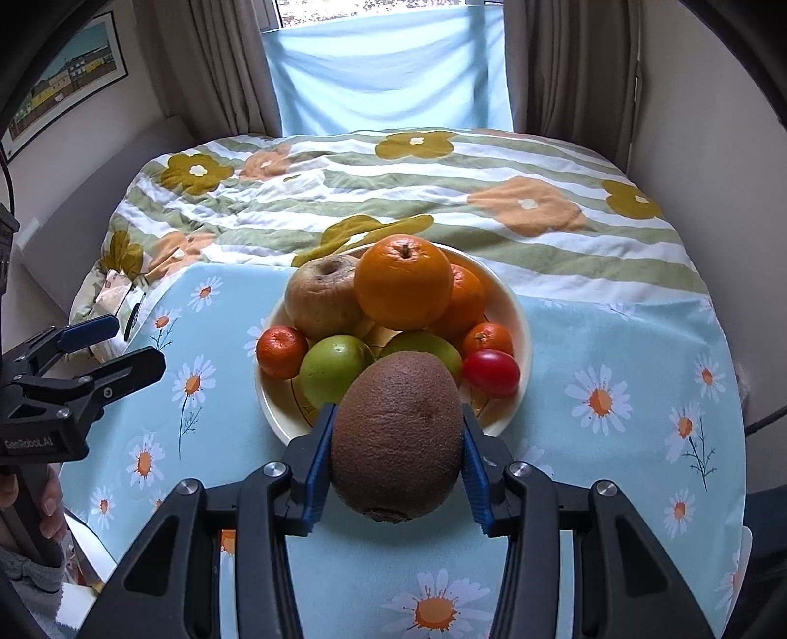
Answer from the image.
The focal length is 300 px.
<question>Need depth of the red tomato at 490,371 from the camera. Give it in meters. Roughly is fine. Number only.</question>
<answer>0.17</answer>
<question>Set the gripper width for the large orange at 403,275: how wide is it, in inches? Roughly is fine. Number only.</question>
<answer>2</answer>
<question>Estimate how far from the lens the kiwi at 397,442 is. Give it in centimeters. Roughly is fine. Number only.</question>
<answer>9</answer>
